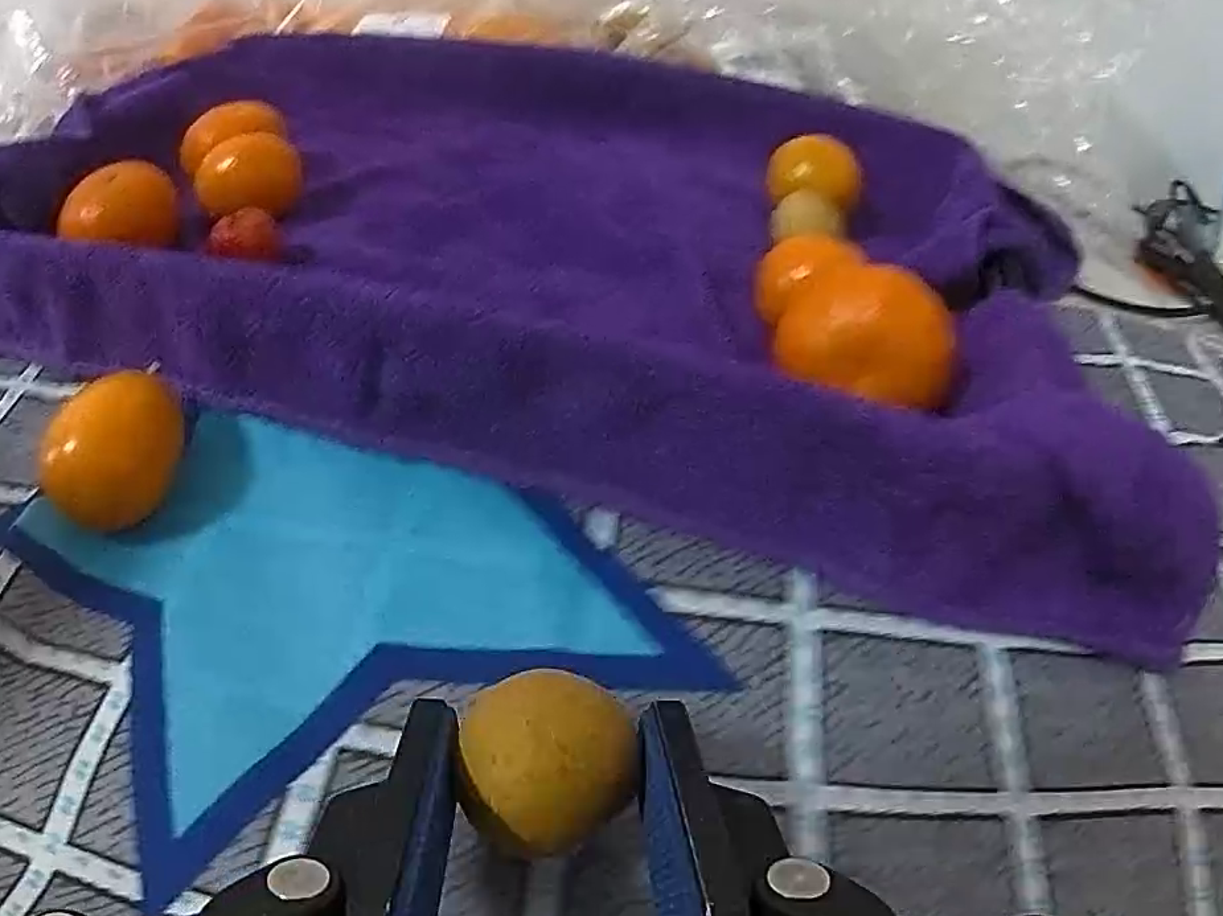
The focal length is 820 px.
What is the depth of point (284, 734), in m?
0.136
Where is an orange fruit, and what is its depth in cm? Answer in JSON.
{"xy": [113, 452], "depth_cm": 15.2}
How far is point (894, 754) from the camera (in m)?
0.135
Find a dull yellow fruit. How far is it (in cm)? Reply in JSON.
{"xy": [549, 763], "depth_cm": 10.3}
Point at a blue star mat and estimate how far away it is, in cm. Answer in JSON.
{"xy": [374, 571], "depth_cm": 16.2}
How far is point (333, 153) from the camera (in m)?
0.289
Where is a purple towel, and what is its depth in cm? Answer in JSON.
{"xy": [533, 333], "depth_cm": 15.5}
